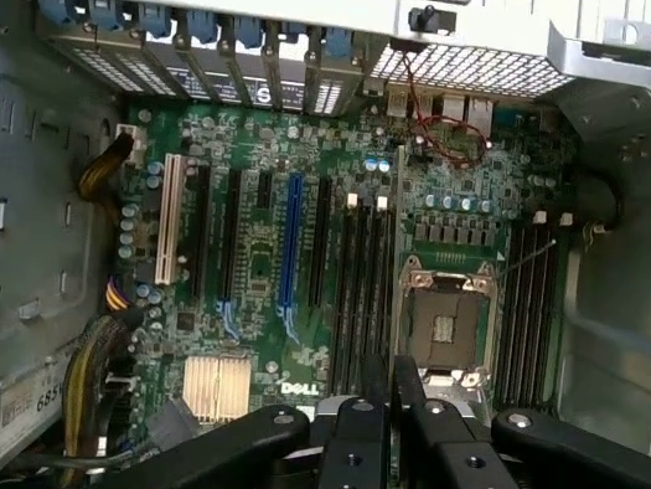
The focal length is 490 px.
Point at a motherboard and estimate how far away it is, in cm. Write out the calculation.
Pixel: (292, 246)
Endpoints: (114, 268), (554, 268)
Span in pixels = 554 - 114 = 440 px
Actual span ~ 31.2 cm
Distance = focal length * actual span / span in pixels = 490 * 31.2 / 440 = 34.7 cm
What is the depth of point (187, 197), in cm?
33.1
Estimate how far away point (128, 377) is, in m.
0.33
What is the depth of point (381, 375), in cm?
13.3
